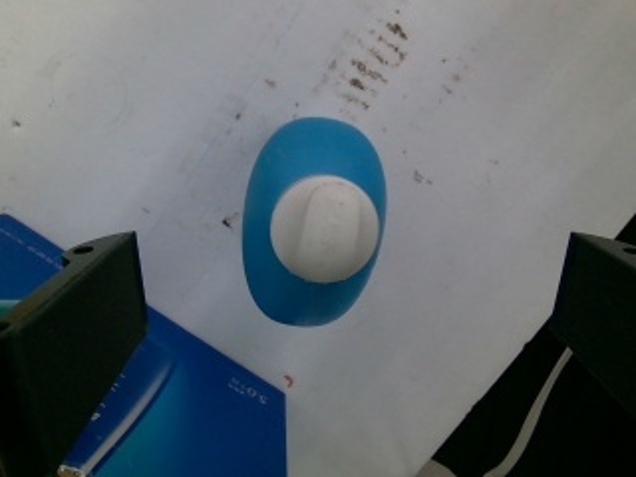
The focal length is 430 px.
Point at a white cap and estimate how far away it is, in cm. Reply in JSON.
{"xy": [326, 223], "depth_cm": 12.2}
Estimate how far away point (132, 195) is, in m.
0.308
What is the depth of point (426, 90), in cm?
30.9
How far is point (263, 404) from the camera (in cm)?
30.9
